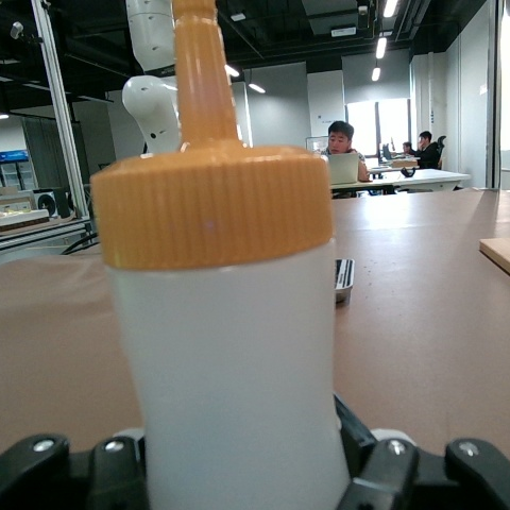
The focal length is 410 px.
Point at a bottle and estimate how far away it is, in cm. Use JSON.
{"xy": [216, 228], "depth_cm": 7.4}
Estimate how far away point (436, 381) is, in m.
0.29
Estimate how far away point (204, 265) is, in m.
0.08
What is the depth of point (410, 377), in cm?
30.2
